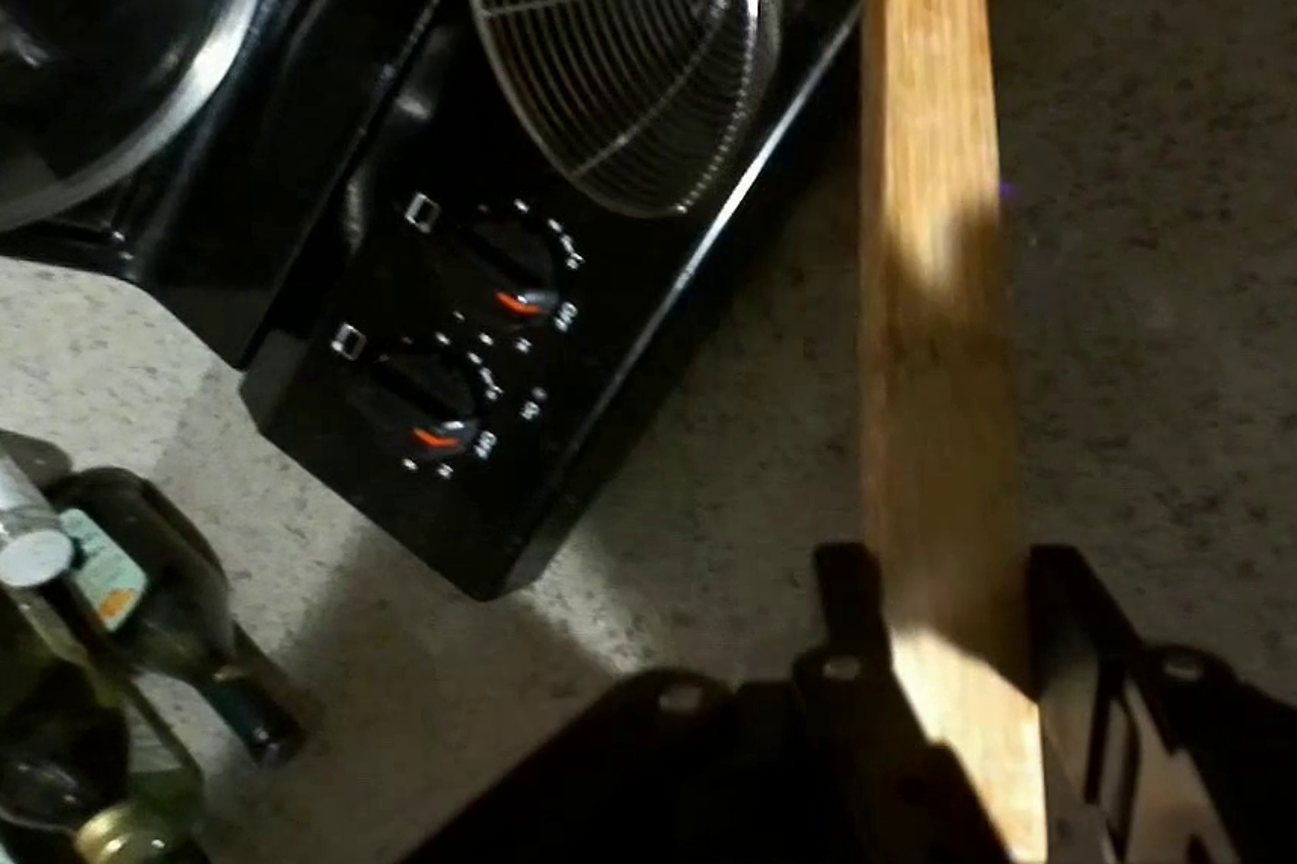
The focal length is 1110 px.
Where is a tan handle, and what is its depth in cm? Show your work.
Pixel: (938, 400)
Edge pixels: (862, 413), (1014, 402)
Span in the image = sqrt((1014 - 862)**2 + (413 - 402)**2) = 152 px
True span ~ 2.4 cm
Distance from the camera = focal length * true span / span in the image = 1110 * 2.4 / 152 = 17.5 cm
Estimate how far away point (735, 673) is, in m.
0.570
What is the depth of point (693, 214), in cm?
47.3
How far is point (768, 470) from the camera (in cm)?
56.3
